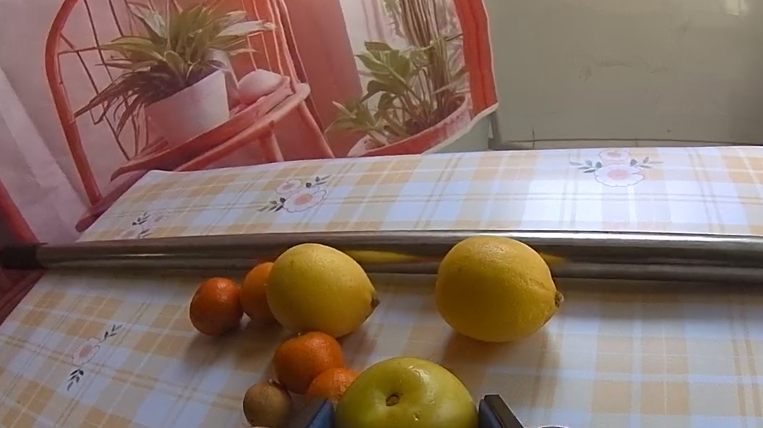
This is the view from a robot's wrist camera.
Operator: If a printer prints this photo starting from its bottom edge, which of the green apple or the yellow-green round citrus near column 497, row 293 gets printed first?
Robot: the green apple
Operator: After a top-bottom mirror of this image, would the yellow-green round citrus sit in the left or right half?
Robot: right
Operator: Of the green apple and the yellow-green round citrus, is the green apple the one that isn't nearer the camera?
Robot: no
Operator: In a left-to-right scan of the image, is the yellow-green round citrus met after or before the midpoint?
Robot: after
